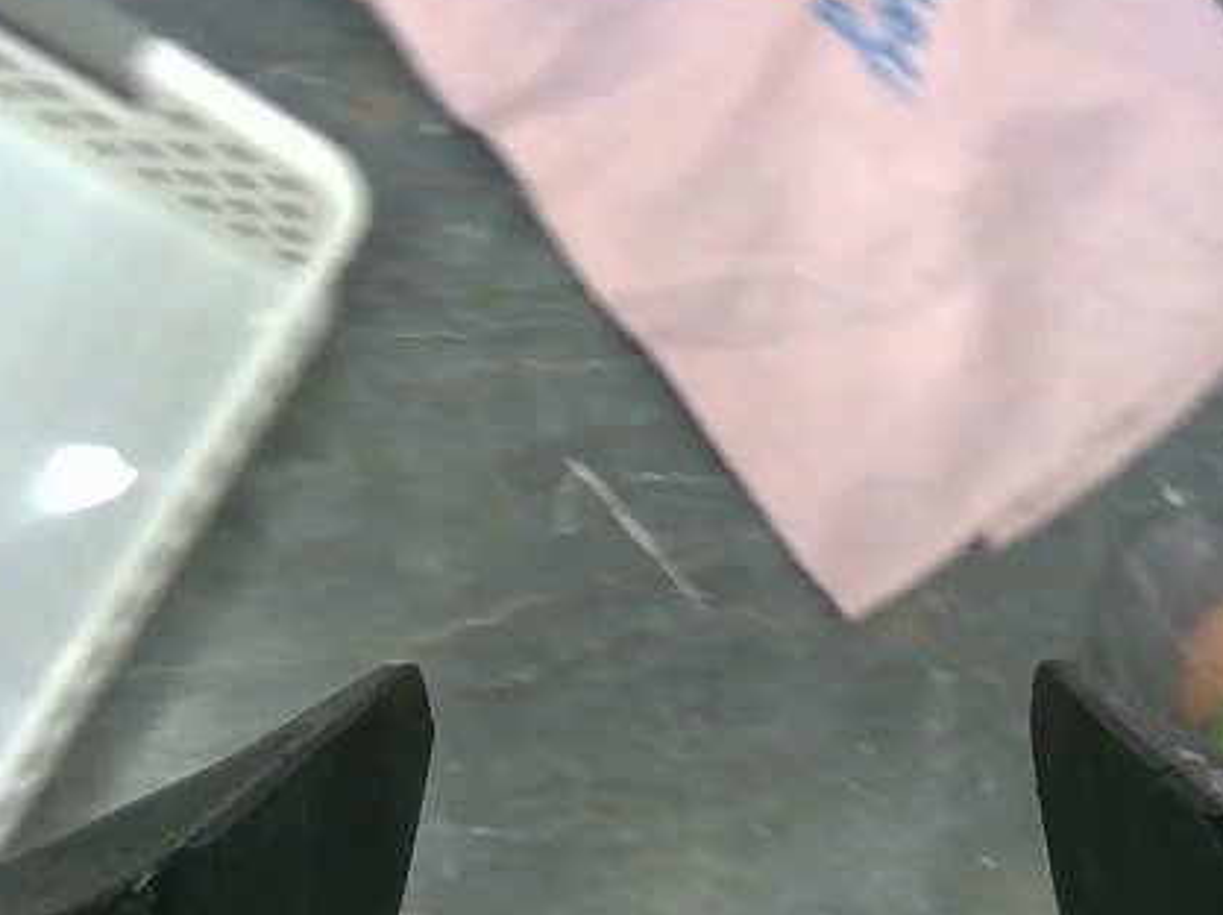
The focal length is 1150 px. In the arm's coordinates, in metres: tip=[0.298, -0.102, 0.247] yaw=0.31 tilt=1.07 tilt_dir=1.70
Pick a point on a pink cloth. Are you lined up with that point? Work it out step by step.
Pink cloth: at (884, 124)
Spot straight below the gripper: (508, 716)
Offset right in the picture: about 0.127 m
Offset up in the picture: about 0.212 m
Picture right, in the arm's axes = (cos(yaw), sin(yaw)) = (cos(0.31), sin(0.31)) = (0.952, 0.305)
Picture up, in the arm's axes = (-sin(yaw), cos(yaw)) = (-0.305, 0.952)
Move = offset right * picture right + offset up * picture up = 0.127 * (0.952, 0.305) + 0.212 * (-0.305, 0.952) = (0.056, 0.241) m
New position = tip + move = (0.298, -0.102) + (0.056, 0.241) = (0.354, 0.139) m
Length of the move = sqrt(0.056^2 + 0.241^2) = 0.247 m
Lined up (within 0.02 m)? 0.247 >= 0.02, so no
